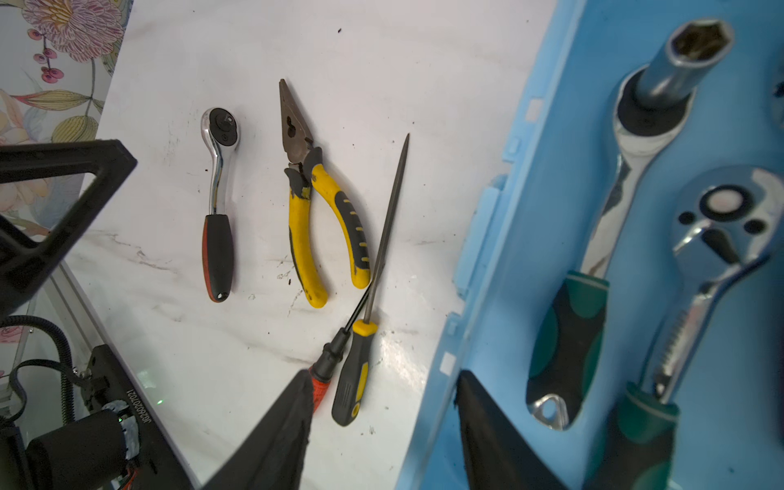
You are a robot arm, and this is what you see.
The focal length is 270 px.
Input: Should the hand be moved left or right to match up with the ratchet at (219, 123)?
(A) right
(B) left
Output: B
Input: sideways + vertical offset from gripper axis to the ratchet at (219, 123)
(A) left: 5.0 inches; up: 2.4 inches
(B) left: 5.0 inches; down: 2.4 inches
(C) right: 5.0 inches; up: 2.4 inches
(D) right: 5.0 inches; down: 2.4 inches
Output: A
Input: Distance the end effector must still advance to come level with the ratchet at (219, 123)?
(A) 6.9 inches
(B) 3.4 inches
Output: A
